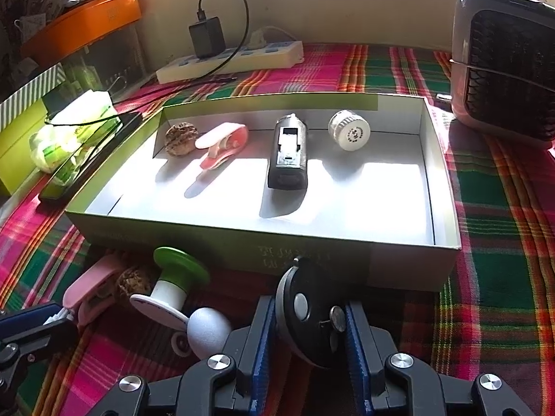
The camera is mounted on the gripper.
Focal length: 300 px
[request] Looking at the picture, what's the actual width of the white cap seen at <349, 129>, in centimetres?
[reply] 3.1 cm
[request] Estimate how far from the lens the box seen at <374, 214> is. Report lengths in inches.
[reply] 6.8 in
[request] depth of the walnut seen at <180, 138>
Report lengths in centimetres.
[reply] 22.5 cm
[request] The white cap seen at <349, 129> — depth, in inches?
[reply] 7.9 in
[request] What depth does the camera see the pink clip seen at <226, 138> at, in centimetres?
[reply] 21.9 cm
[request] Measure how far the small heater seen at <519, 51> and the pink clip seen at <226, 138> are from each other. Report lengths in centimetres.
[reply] 24.3 cm
